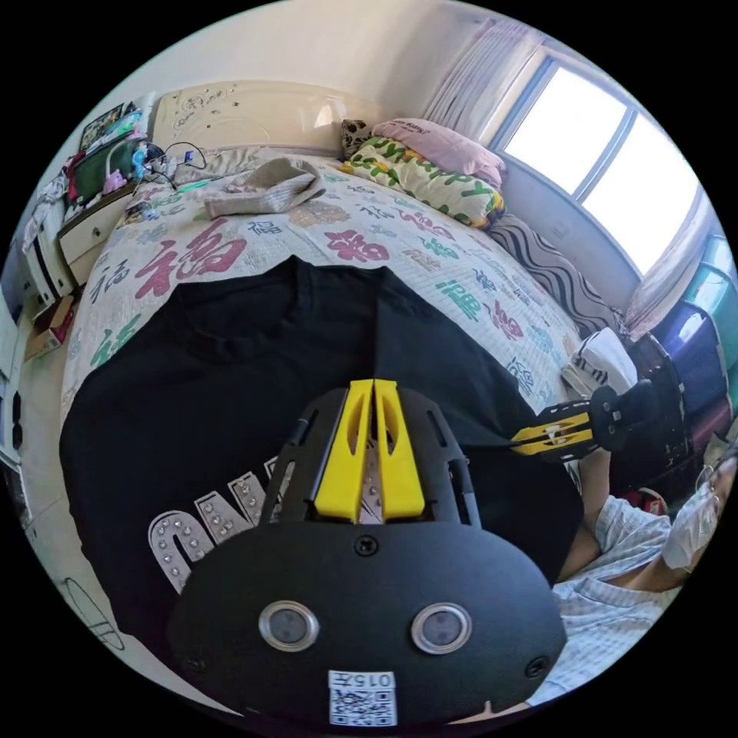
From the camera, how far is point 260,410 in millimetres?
204

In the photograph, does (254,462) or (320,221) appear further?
(320,221)

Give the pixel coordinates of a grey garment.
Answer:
(261, 192)

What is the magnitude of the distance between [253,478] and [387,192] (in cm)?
121.5

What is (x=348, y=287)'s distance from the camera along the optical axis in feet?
1.144

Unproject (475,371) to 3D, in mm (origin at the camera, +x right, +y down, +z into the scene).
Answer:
(168, -7, 324)

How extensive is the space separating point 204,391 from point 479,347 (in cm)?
41.7

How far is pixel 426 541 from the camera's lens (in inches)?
1.80

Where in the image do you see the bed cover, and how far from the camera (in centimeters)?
(346, 223), 48.9 centimeters

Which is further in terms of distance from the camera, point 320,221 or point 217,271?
point 320,221

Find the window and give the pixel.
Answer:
[607,169]

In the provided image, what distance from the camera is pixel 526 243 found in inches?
37.71

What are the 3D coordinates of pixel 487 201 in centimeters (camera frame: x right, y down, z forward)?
(64.1, -96.6, 85.1)

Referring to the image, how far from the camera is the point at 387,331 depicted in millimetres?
308

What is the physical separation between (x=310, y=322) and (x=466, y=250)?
27.20 inches

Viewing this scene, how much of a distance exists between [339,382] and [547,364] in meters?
0.567

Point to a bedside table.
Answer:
(84, 223)

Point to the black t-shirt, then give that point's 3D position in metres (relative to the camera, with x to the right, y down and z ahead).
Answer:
(231, 369), at (-0.157, -0.008, 0.212)

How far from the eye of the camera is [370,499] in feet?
0.649

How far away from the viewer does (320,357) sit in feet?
0.843

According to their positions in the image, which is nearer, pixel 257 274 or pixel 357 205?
pixel 257 274

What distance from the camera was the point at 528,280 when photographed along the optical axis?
85.6 centimetres
